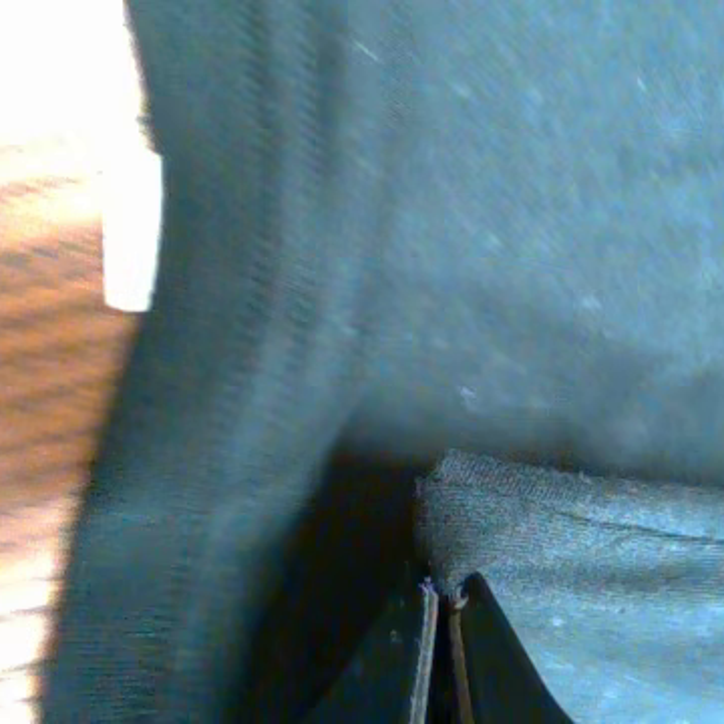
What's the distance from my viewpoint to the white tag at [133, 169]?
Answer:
I'd estimate 0.106 m.
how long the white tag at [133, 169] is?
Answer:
Approximately 0.027 m.
